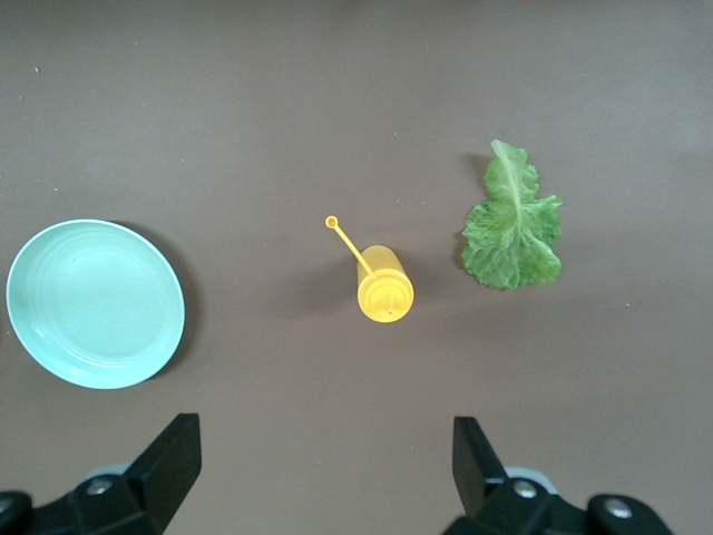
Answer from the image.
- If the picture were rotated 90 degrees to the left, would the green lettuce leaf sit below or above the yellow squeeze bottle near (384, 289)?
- above
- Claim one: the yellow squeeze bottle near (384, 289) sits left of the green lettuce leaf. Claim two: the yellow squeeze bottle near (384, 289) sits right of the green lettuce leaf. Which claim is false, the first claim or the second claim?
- the second claim
